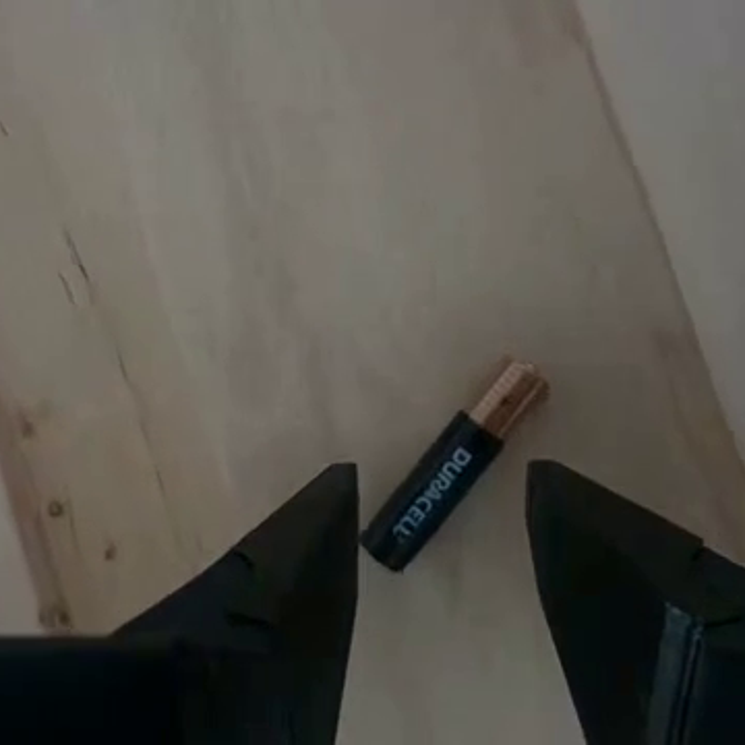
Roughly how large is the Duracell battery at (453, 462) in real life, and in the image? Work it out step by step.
True size ~ 4.5 cm
Edges: (376, 559), (532, 366)
Size in the image = sqrt((532 - 376)**2 + (559 - 366)**2) = 248 px
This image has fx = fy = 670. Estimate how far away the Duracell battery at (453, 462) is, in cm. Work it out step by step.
Distance = focal length * true size / size in the image = 670 * 4.5 / 248 = 12.2 cm
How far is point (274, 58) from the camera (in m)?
0.13
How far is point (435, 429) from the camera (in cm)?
12.7
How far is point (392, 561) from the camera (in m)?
0.12
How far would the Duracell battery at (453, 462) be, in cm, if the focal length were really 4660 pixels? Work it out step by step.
Distance = focal length * true size / size in the image = 4660 * 4.5 / 248 = 84.6 cm
